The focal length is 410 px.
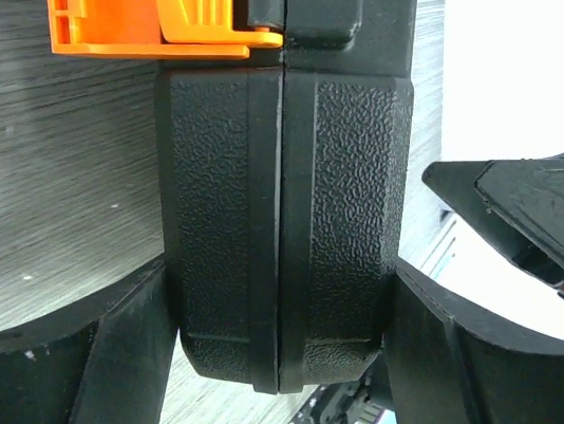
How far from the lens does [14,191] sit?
0.494ft

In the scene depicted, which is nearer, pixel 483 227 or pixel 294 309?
pixel 294 309

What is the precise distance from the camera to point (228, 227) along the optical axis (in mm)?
110

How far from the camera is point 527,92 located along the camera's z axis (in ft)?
1.66

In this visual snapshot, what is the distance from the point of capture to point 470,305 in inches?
3.77

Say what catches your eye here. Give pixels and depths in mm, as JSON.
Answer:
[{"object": "closed case", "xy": [283, 190], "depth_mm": 106}]

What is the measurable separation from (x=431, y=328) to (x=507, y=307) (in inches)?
25.74

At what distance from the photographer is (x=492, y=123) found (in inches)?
21.37

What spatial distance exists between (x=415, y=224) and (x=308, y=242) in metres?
0.42

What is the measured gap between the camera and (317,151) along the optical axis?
0.341ft

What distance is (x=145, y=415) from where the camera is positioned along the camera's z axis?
108mm

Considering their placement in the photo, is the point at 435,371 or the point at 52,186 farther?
the point at 52,186

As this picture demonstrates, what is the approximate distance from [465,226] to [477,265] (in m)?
0.07

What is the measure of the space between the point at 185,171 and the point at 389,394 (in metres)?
0.37

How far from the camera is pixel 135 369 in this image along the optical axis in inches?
3.97

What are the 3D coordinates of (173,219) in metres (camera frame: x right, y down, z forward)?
(-0.029, 0.002, 0.112)

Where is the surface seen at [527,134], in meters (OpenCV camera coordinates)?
(0.315, -0.099, 0.526)

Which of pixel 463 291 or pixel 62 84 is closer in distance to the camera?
pixel 62 84
